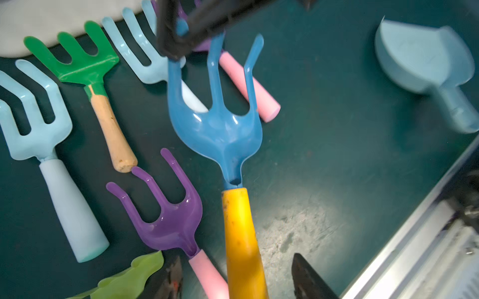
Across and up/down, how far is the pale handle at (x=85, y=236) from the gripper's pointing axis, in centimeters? The sideways and vertical offset from the gripper's axis to the pale handle at (x=85, y=236) is 14.2 centimeters left and 4.4 centimeters down.
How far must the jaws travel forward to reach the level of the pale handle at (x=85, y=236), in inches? Ignoring sideways offset, the pale handle at (x=85, y=236) is ahead of the fingertips along the gripper's pointing direction by 1.8 inches.
